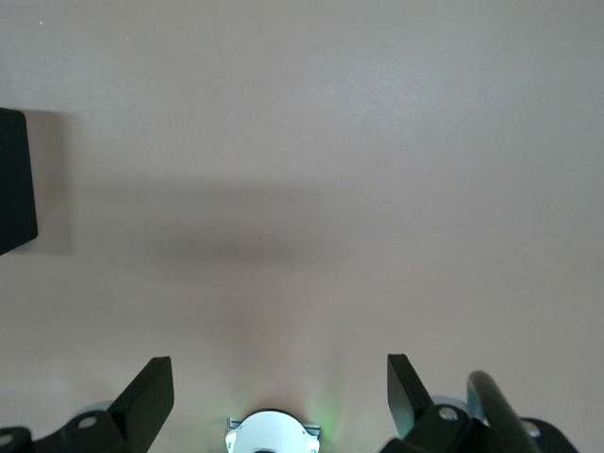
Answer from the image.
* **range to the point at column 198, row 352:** 69.9 centimetres
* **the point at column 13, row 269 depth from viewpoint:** 67.9 centimetres
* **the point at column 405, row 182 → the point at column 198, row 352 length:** 49.4 centimetres
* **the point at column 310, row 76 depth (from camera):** 55.8 centimetres
